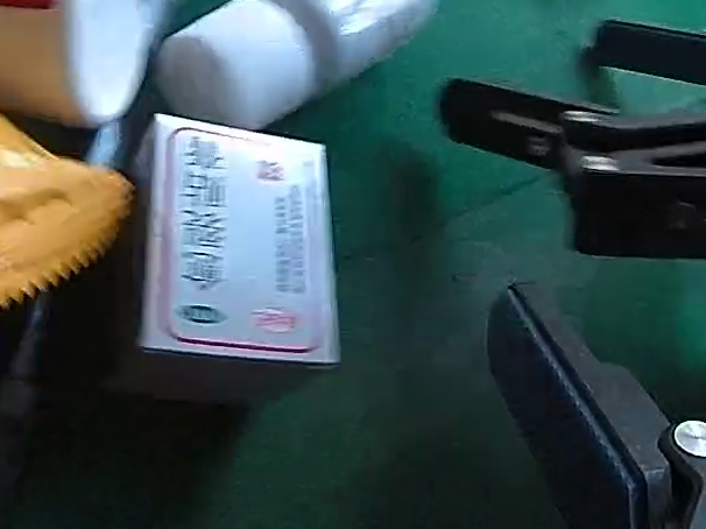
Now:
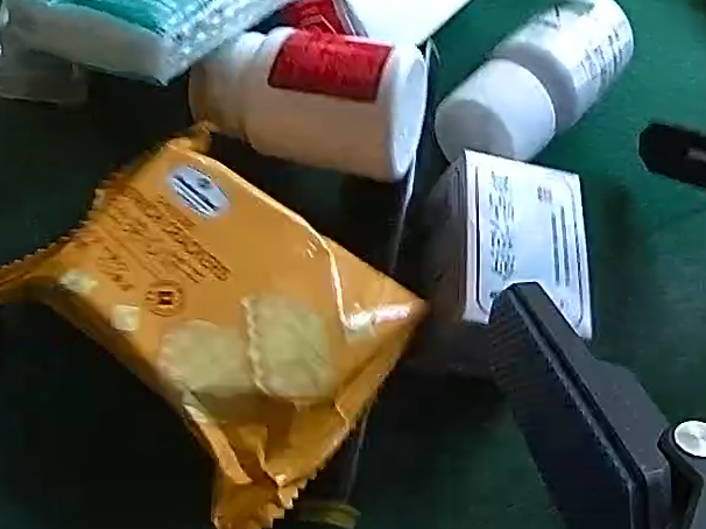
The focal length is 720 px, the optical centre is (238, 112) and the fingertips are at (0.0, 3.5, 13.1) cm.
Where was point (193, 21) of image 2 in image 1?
out of view
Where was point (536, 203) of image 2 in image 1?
[257, 183]
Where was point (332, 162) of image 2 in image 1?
[4, 98]
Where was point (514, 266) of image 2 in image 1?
[219, 269]
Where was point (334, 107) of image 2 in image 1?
[3, 23]
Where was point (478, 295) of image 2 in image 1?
[162, 312]
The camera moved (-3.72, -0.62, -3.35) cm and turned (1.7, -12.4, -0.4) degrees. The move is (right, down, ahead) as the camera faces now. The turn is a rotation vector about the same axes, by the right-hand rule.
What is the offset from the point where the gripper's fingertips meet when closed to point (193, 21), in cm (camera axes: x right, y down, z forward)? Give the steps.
Same point in image 1: out of view, so can't triangulate
Depth by eye: about 16.3 cm
Right of the camera = (x - centre x) * depth / focal length = (193 - 238) * 16.3 / 720 = -1.0 cm
Down from the camera = (y - centre y) * depth / focal length = (21 - 112) * 16.3 / 720 = -2.1 cm
Offset = (right, down, depth) - fingertips = (-1.0, -2.1, 16.3) - (0.0, 3.5, 13.1) = (-1.0, -5.6, 3.2) cm
Between the fingers? no
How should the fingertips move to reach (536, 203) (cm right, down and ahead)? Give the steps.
Same point in image 1: (257, 183)
Lens distortion: too large to triangulate
Depth by eye: about 16.1 cm
Right of the camera: about 7.1 cm
Down from the camera: about 2.2 cm
Offset = (right, down, depth) - fingertips = (7.1, 2.2, 16.1) - (0.0, 3.5, 13.1) = (7.1, -1.3, 3.0) cm
Between the fingers? no
